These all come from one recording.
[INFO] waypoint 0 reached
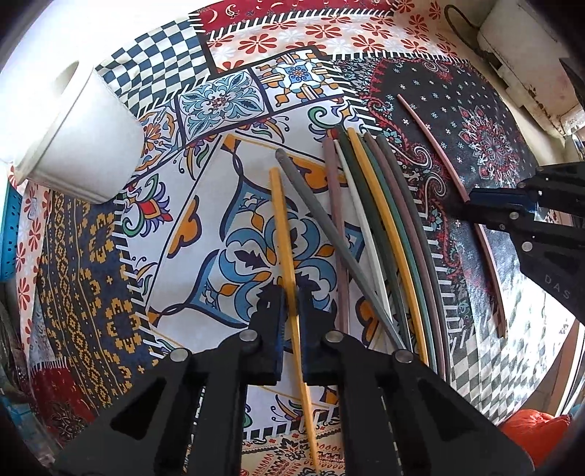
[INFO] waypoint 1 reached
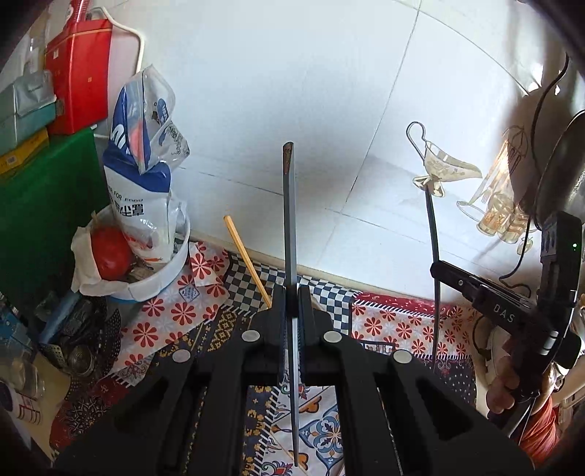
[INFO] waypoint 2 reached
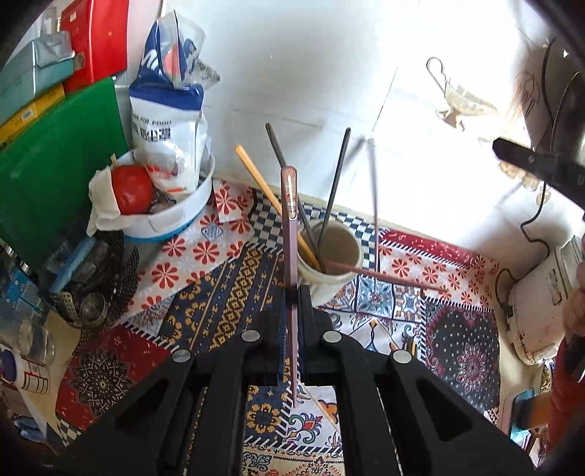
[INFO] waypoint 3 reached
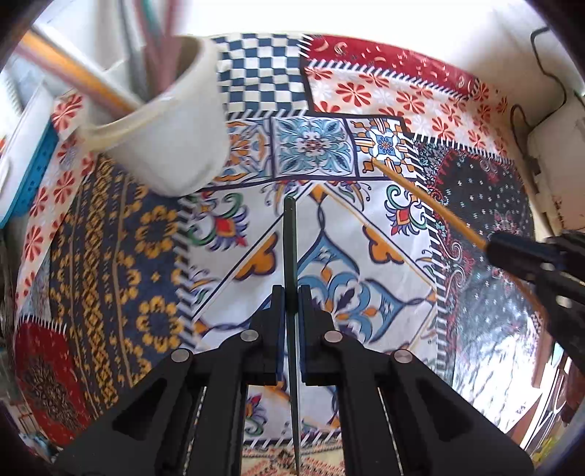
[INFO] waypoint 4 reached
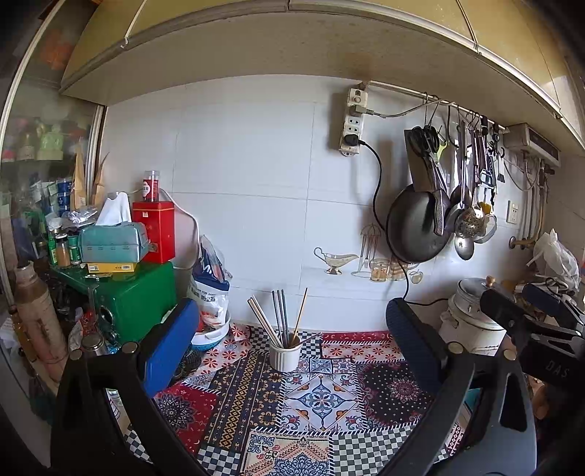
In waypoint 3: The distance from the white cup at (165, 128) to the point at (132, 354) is 16.6 centimetres.
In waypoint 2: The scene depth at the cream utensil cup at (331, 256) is 30.0 centimetres.
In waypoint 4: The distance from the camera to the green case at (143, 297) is 49.4 centimetres.
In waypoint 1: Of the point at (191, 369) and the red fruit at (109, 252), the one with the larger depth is the red fruit at (109, 252).
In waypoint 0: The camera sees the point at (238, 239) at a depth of 13.2 centimetres.
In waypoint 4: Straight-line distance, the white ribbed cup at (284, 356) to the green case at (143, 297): 41.4 centimetres.
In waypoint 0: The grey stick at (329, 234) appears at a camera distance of 13.0 centimetres.
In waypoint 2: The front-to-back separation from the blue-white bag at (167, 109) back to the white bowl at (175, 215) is 7.1 centimetres.
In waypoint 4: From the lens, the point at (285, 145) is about 60.3 centimetres away.
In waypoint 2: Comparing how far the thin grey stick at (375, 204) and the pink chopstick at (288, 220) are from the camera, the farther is the thin grey stick.
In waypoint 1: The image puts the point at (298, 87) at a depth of 21.1 centimetres.
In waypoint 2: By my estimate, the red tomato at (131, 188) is 22.7 centimetres from the camera.
